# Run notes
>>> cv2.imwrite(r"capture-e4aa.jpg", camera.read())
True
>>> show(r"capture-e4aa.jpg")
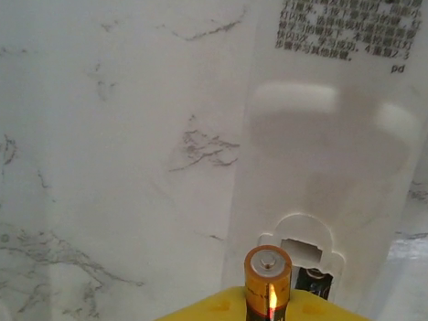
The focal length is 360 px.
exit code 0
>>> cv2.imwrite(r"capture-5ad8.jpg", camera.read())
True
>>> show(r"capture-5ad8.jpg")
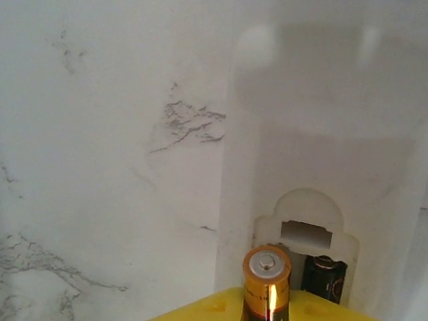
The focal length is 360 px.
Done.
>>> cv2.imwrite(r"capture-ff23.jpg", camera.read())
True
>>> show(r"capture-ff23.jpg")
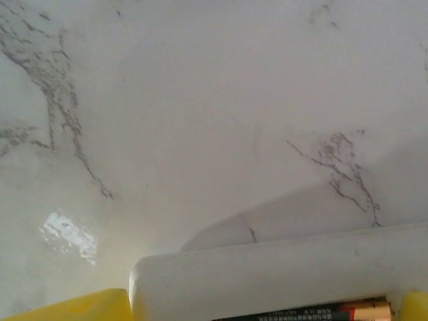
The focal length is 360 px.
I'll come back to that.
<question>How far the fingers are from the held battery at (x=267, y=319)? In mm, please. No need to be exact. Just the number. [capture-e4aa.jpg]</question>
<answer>8</answer>
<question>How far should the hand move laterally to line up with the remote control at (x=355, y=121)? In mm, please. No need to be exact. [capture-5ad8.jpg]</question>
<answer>right by 19</answer>
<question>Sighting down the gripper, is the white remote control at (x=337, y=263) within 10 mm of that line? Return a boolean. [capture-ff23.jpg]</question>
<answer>False</answer>
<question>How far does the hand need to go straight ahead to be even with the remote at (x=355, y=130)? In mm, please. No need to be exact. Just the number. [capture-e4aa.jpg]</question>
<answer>16</answer>
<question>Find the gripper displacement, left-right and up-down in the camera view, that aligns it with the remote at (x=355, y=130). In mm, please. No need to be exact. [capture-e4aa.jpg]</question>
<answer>right by 22; up by 43</answer>
